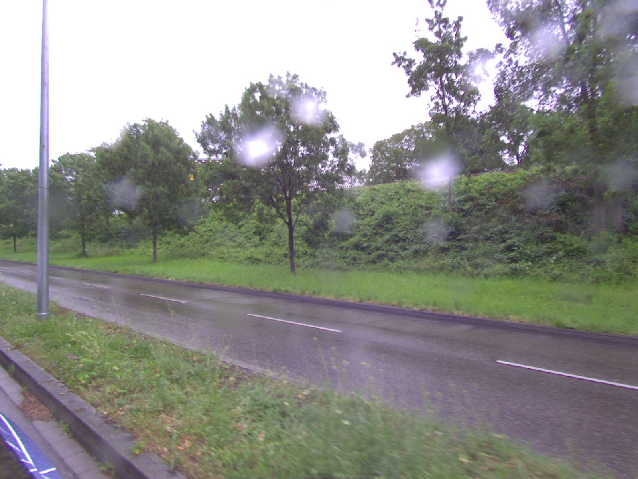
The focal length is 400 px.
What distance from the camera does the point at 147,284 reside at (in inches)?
763

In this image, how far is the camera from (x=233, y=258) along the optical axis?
89.0ft

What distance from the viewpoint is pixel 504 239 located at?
18.1 metres

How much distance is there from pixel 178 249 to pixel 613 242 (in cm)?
3231

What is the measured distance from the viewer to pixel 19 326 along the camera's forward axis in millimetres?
6374

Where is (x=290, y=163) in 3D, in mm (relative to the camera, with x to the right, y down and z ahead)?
(-1141, -3014, 16194)

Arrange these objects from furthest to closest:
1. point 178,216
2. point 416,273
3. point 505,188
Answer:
point 178,216, point 505,188, point 416,273

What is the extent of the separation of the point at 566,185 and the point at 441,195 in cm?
764

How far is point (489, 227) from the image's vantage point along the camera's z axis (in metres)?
19.7

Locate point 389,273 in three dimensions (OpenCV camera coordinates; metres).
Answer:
(3.20, 1.49, 17.99)

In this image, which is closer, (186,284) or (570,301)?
(570,301)

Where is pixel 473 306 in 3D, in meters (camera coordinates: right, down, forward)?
(3.77, 1.60, 9.64)

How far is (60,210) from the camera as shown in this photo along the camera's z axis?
3720 cm

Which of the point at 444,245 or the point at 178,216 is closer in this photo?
the point at 444,245

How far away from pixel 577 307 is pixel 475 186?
15.4 m

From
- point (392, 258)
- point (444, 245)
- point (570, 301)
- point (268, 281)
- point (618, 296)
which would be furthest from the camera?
point (392, 258)

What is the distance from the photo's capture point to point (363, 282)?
14.8 m

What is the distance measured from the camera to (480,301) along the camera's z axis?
10.6m

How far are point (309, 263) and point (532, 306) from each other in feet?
47.2

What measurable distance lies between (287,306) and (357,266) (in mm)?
6846

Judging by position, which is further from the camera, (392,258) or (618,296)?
(392,258)

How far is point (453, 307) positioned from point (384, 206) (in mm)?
15073

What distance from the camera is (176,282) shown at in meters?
18.7
